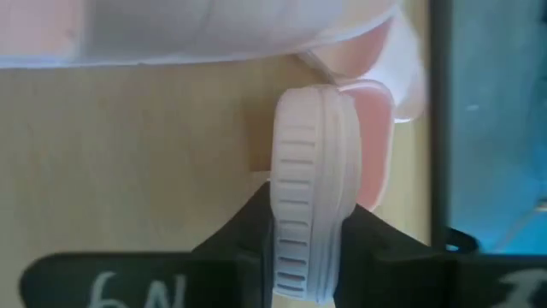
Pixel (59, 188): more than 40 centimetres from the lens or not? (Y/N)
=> N
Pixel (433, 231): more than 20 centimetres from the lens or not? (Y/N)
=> Y
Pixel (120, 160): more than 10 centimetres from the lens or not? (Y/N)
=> Y
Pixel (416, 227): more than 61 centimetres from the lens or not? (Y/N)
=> N
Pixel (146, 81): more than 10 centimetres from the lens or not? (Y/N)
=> Y
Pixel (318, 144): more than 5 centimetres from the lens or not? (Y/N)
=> Y
